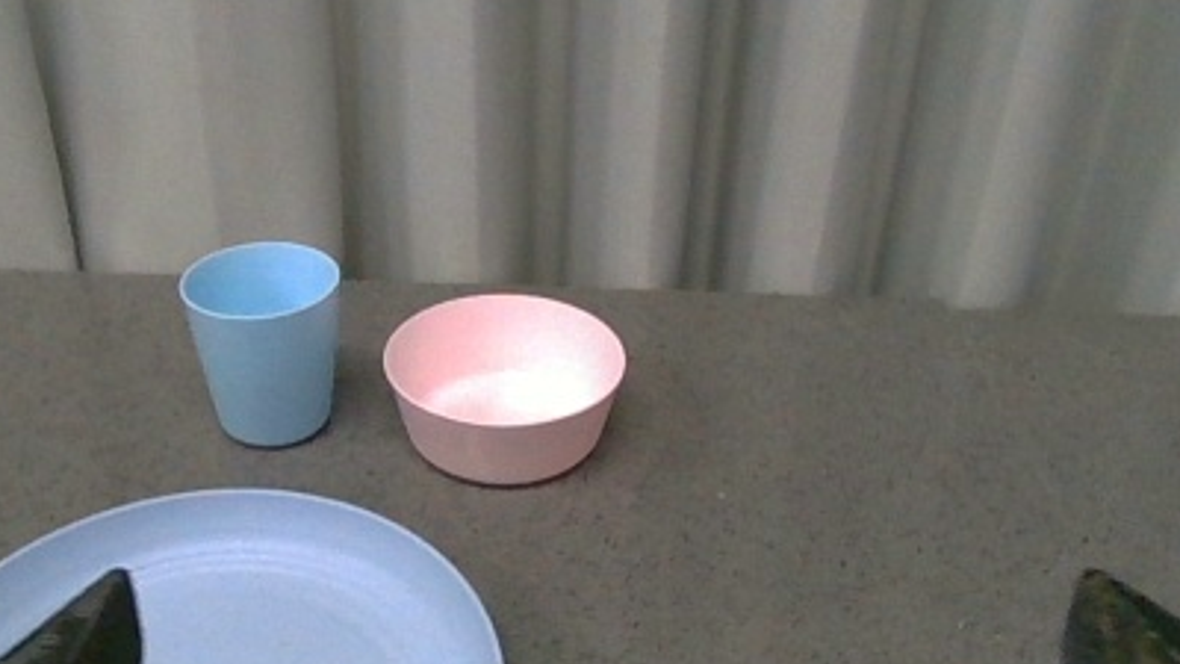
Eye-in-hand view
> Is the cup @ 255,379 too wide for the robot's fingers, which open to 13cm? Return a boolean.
False
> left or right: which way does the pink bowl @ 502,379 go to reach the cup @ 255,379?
left
